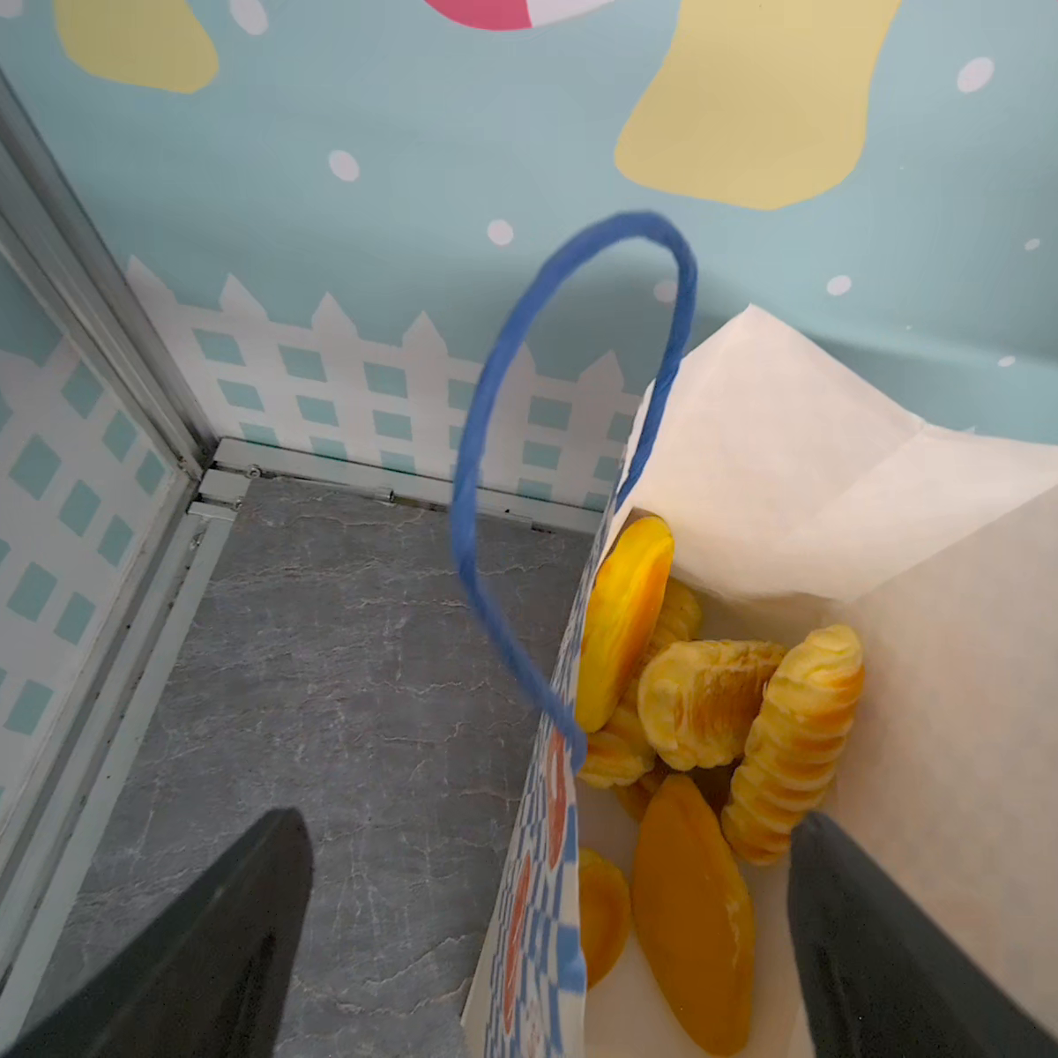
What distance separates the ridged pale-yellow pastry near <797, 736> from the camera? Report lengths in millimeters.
321 mm
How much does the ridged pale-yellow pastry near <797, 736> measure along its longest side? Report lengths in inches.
5.6 in
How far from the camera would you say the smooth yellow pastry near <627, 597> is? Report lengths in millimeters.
342 mm
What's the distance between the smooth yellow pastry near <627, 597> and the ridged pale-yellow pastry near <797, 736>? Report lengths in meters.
0.114 m
